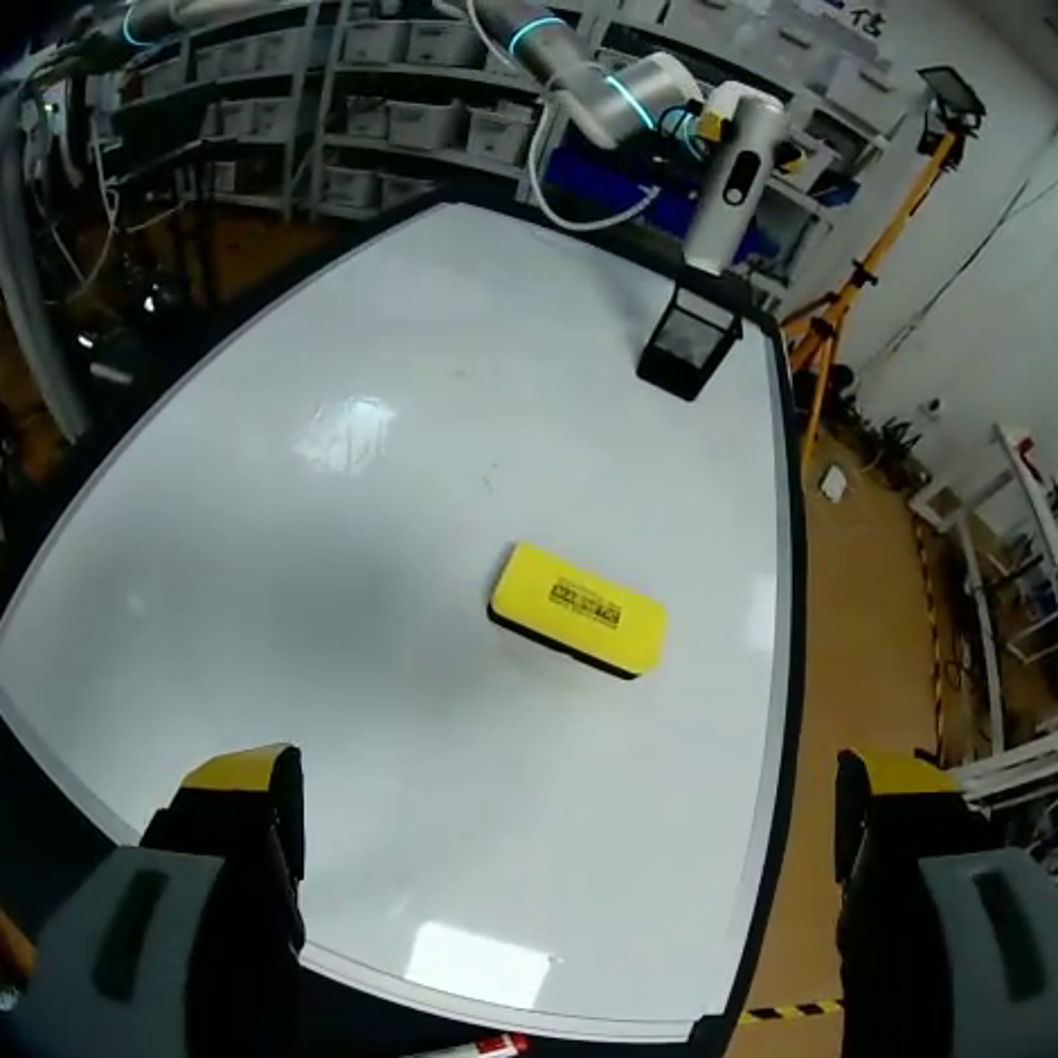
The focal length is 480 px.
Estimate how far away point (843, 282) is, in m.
1.808
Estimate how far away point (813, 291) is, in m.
1.904
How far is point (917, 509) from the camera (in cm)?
209.3
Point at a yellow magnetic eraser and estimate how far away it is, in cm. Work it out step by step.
Location: (550, 602)
Endpoints: (499, 577), (661, 651)
Size in pixels = sqrt((661 - 499)**2 + (651 - 577)**2) = 178 px
Physical size ~ 11.1 cm
Depth = focal length * physical size / size in pixels = 480 * 11.1 / 178 = 29.9 cm
